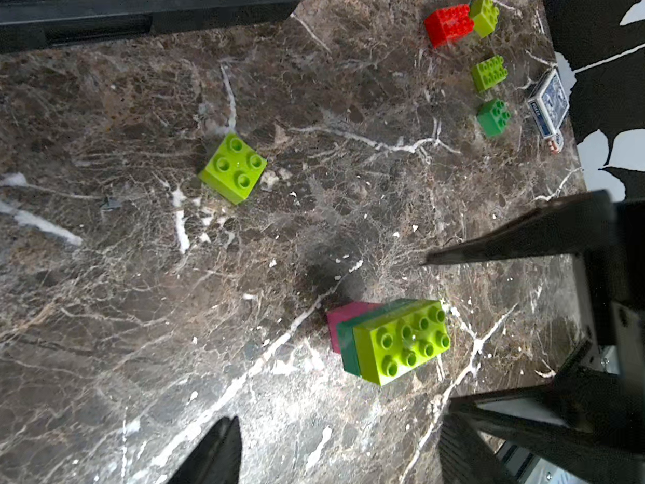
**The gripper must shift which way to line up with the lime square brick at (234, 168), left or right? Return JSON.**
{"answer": "left"}

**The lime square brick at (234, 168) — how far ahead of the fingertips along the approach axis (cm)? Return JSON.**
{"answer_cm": 16.0}

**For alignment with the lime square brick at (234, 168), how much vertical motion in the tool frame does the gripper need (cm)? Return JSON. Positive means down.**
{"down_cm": -1.9}

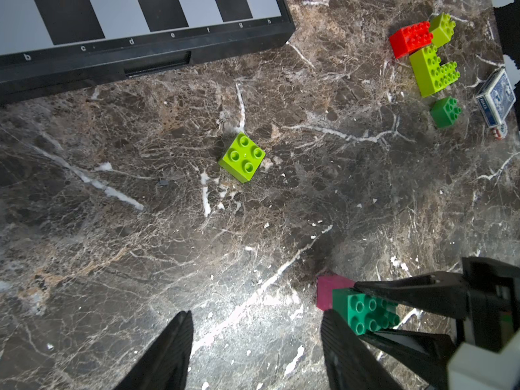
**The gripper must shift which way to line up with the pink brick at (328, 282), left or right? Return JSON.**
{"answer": "right"}

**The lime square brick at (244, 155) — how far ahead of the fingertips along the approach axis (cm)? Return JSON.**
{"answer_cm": 13.6}

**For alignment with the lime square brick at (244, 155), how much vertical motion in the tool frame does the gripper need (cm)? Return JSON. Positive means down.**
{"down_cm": -2.4}

